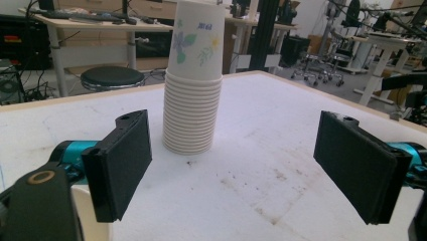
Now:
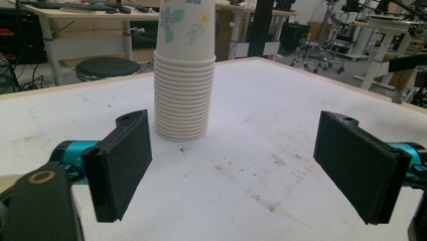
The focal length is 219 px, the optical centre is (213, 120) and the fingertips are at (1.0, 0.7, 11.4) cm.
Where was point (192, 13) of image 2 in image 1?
[203, 38]
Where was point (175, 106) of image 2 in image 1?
[183, 122]
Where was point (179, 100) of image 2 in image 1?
[188, 116]
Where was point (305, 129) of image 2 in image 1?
[306, 144]
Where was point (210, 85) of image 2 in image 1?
[217, 103]
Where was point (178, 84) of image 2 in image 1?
[187, 101]
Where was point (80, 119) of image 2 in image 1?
[91, 131]
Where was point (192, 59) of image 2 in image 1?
[202, 79]
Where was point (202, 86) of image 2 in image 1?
[210, 104]
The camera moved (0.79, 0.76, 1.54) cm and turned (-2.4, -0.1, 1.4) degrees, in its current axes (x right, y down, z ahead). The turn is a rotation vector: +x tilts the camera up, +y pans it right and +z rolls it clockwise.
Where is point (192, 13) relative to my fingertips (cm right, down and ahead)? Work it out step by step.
In image 1: (203, 38)
Lens distortion: small
Corrected for the turn = (203, 38) rotated by (2.4, 0.1, -1.4) degrees = (201, 28)
Parallax in y = 28 - 13 = 15 px
Pixels from centre = 28 - 120 = -92 px
Depth = (focal length * move down - pixels from centre * move ahead) / parallax = (219 * 0.76 - (-92) * 1.54) / 15 = (166.44 - (-141.68)) / 15 = 308.12 / 15 = 20.5 cm
Right of the camera = (x - centre x) * depth / focal length = (192 - 213) * 20.5 / 219 = -2.0 cm
Down from the camera = (y - centre y) * depth / focal length = (13 - 120) * 20.5 / 219 = -10.0 cm
Offset = (right, down, depth) - fingertips = (-2.0, -10.0, 20.5) - (1.0, 0.7, 11.4) = (-3.0, -10.7, 9.1) cm
Between the fingers? no
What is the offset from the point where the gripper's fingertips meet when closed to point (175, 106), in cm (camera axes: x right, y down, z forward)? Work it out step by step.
In image 1: (183, 122)
Lens distortion: small
Corrected for the turn = (183, 122) rotated by (2.4, 0.1, -1.4) degrees = (183, 114)
Parallax in x = 183 - 175 = 8 px, too small to triangulate
Depth ~ 25.4 cm
Right of the camera = (x - centre x) * depth / focal length = (175 - 213) * 25.4 / 219 = -4.4 cm
Down from the camera = (y - centre y) * depth / focal length = (106 - 120) * 25.4 / 219 = -1.6 cm
Offset = (right, down, depth) - fingertips = (-4.4, -1.6, 25.4) - (1.0, 0.7, 11.4) = (-5.4, -2.3, 14.0) cm
Between the fingers? no
